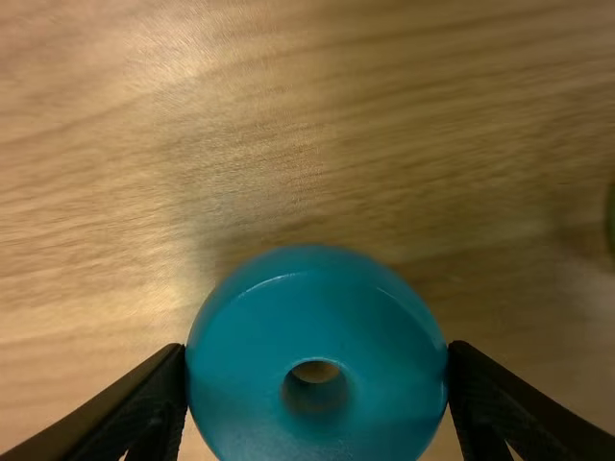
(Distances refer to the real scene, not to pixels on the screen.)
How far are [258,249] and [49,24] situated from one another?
0.078 metres

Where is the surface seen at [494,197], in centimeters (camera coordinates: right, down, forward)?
(5.1, -0.9, 10.3)

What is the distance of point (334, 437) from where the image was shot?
0.277 feet

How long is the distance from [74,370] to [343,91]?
0.114m

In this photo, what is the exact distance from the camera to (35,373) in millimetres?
114

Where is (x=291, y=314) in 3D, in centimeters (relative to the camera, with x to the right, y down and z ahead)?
(-0.4, 1.8, 8.0)

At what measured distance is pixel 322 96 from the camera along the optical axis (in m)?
0.098

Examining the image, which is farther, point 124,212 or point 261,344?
point 124,212

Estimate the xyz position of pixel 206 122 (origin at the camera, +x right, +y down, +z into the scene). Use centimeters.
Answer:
(-2.8, -2.8, 9.9)

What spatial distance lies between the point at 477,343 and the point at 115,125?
0.120 m

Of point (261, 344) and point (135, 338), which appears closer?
point (261, 344)

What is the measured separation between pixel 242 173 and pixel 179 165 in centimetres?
1.7

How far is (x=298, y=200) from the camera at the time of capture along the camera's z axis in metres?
0.103

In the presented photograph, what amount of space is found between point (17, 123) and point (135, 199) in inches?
1.43

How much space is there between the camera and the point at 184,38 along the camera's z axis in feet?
0.313

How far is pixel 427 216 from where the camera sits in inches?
4.12

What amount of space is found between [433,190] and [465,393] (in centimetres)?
5.3

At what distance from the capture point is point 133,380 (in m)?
0.068

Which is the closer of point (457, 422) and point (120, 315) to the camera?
point (457, 422)

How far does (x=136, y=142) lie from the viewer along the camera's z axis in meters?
0.101

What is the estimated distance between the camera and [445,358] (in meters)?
0.082
